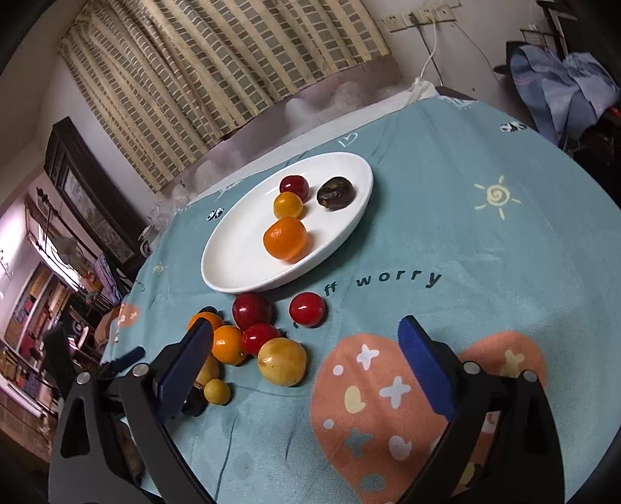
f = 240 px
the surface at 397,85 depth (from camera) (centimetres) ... 79.7
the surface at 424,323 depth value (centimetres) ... 14.1
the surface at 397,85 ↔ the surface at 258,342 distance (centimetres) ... 109.7
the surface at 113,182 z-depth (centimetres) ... 126.8
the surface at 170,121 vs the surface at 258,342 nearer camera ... surface at 258,342
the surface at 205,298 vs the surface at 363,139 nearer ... surface at 205,298
